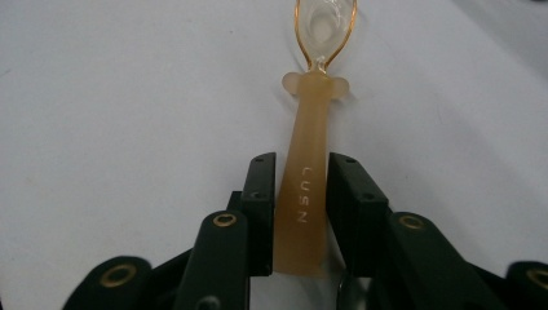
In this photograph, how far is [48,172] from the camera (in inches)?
4.55

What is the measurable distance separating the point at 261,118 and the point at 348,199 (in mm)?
59

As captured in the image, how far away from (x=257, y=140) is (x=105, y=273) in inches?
2.91

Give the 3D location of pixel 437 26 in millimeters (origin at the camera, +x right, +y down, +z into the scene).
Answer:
(78, -62, 132)

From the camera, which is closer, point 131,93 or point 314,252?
point 314,252

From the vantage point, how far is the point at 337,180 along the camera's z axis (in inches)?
3.29

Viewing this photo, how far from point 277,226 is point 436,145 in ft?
0.253

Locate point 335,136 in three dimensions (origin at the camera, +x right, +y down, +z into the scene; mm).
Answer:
(26, -8, 117)

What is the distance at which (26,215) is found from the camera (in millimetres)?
110

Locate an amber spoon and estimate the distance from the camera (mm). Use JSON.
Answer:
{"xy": [309, 187], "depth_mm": 86}

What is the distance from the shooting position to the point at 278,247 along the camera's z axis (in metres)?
0.082

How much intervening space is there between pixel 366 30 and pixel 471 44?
0.048 m

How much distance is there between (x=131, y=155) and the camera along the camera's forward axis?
117mm

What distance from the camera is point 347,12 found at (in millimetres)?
135

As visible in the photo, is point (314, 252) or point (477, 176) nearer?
point (314, 252)

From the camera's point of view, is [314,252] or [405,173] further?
[405,173]

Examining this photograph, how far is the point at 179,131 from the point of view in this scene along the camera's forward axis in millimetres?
120

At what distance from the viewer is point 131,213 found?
10.9 centimetres
